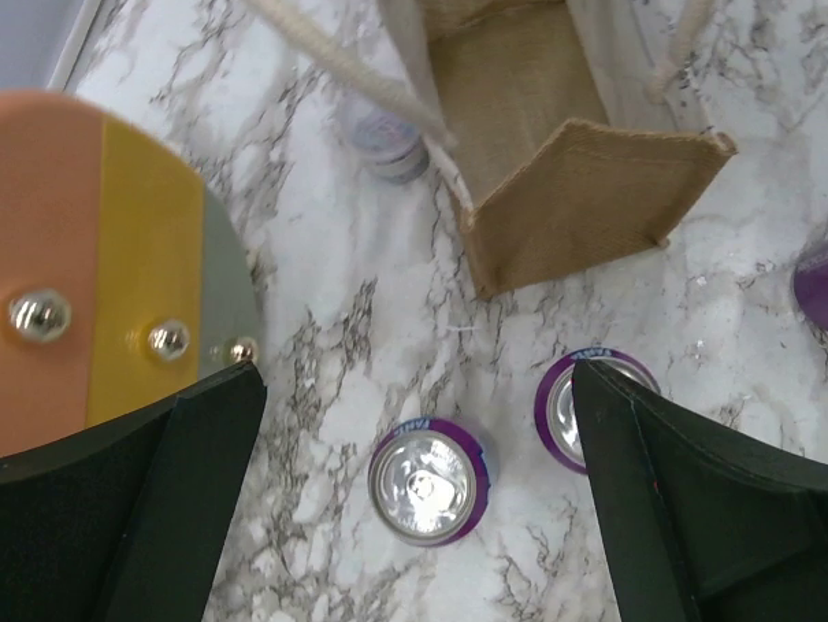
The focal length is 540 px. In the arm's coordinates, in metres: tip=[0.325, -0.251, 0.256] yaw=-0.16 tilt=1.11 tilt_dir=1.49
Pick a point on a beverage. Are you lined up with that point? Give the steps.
Beverage: at (430, 466)
Spot straight below the gripper: (484, 407)
Error right in the picture ≈ -0.019 m
Error up in the picture ≈ -0.032 m
Picture right, in the arm's axes = (cos(yaw), sin(yaw)) = (cos(-0.16), sin(-0.16)) = (0.987, -0.159)
Picture up, in the arm's axes = (-sin(yaw), cos(yaw)) = (0.159, 0.987)
Move = error right × picture right + error up × picture up = -0.019 × (0.987, -0.159) + (-0.032) × (0.159, 0.987) = (-0.024, -0.029) m
Goal = tip + move = (0.325, -0.251) + (-0.024, -0.029) = (0.301, -0.280) m
Length of the move = √((-0.024)² + (-0.029)²) = 0.038 m
Lined up (within 0.02 m)? 0.038 ≥ 0.02, so no
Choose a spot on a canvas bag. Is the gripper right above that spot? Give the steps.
Canvas bag: at (572, 174)
Spot straight below the gripper: (484, 407)
Error right in the picture ≈ 0.057 m
Error up in the picture ≈ 0.109 m
Picture right, in the arm's axes = (cos(yaw), sin(yaw)) = (cos(-0.16), sin(-0.16)) = (0.987, -0.159)
Picture up, in the arm's axes = (-sin(yaw), cos(yaw)) = (0.159, 0.987)
Move = error right × picture right + error up × picture up = 0.057 × (0.987, -0.159) + 0.109 × (0.159, 0.987) = (0.074, 0.099) m
Goal = tip + move = (0.325, -0.251) + (0.074, 0.099) = (0.399, -0.152) m
Length of the move = √(0.074² + 0.099²) = 0.124 m
Lined up (within 0.02 m)? 0.124 ≥ 0.02, so no
